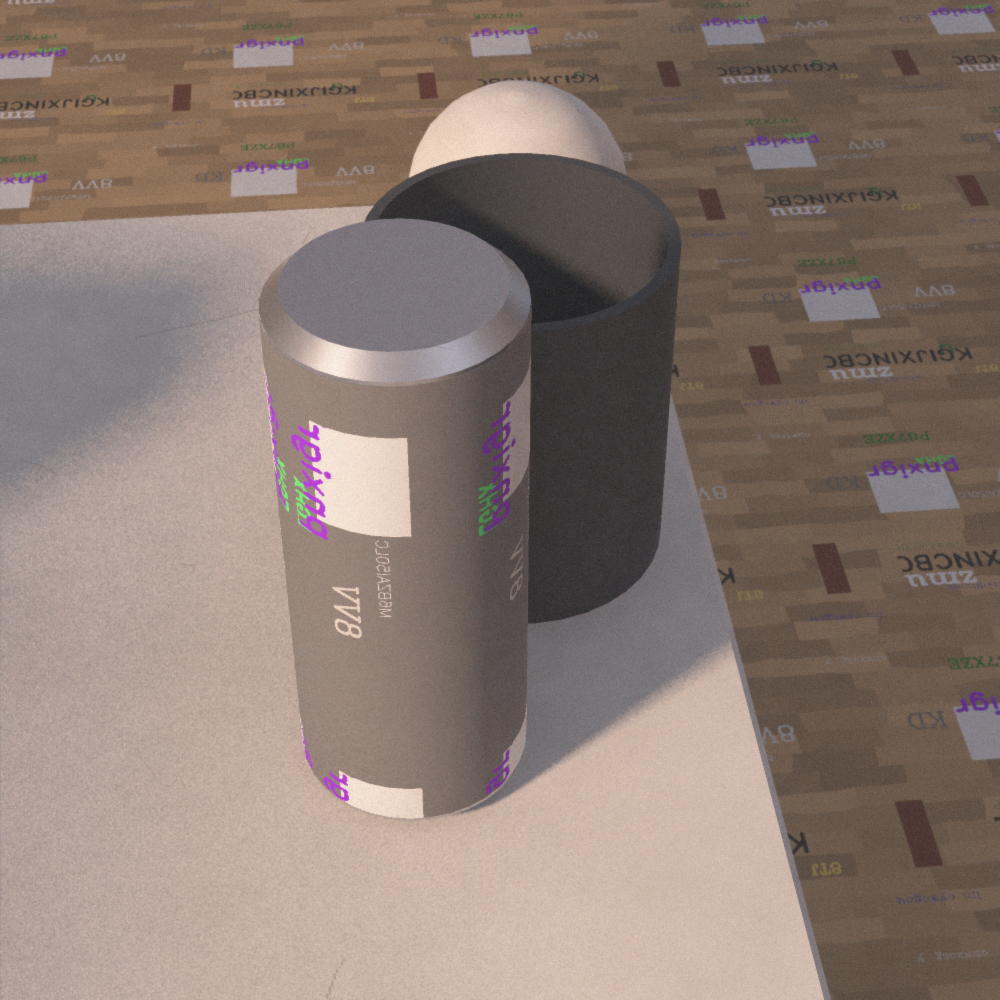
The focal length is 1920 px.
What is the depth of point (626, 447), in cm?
46.4
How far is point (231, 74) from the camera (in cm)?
224.9
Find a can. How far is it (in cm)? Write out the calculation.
Pixel: (404, 509)
Edges: (280, 520), (528, 520)
Apparent size = 528 − 280 = 248 px
Physical size ≈ 5.1 cm
Depth = focal length × physical size / apparent size = 1920 × 5.1 / 248 = 39.5 cm
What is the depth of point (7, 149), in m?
2.122
